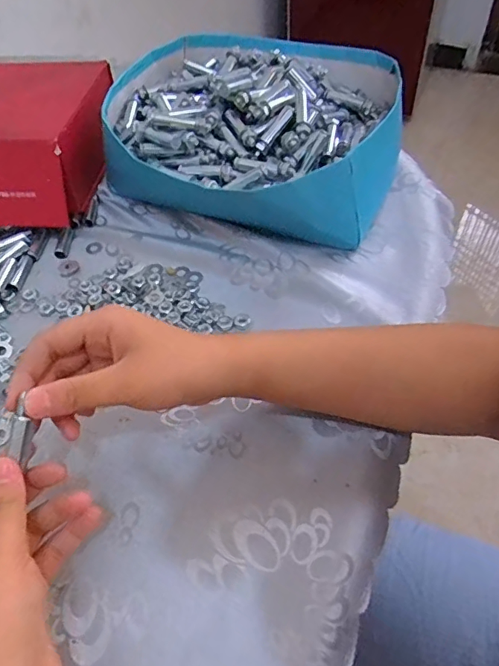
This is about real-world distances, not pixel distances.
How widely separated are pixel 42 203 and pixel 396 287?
341mm

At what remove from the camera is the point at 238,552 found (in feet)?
0.996

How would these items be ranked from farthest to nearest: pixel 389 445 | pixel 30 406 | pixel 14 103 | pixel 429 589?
pixel 14 103, pixel 429 589, pixel 389 445, pixel 30 406

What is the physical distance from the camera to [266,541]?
12.08 inches

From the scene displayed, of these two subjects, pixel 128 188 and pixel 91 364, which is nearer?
pixel 91 364

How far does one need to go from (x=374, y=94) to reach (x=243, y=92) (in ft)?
0.511

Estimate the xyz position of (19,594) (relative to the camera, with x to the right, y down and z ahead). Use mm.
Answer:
(-103, 118, 219)

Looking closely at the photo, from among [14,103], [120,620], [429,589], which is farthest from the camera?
[14,103]

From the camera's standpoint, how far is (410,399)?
1.059ft

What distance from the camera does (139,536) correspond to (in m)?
0.313

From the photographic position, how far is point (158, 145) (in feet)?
1.476

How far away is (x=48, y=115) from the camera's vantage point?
1.532 ft

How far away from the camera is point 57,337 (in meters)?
0.277

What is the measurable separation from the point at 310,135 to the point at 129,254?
0.682 ft

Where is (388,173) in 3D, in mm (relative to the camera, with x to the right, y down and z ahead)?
(147, -169, 515)

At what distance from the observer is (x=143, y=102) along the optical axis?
533 millimetres

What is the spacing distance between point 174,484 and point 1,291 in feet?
0.826

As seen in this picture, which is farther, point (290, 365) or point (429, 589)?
point (429, 589)

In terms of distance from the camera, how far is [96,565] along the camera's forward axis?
30.4 cm

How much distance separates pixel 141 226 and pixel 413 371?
0.319 meters

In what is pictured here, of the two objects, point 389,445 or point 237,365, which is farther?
point 389,445

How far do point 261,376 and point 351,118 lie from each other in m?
0.333

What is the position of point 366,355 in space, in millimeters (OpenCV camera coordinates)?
(75, 15, 315)
